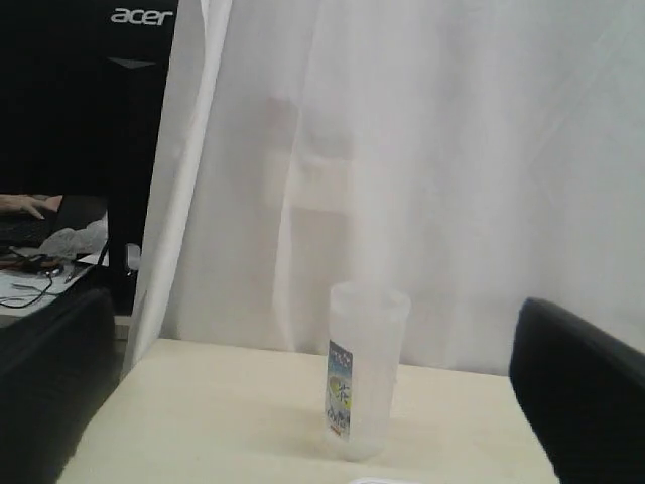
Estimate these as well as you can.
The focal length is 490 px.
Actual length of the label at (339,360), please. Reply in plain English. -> Judging from the image, the label at (339,360) is about 0.095m long.
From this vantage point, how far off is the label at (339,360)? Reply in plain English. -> The distance between the camera and the label at (339,360) comes out to 0.502m.
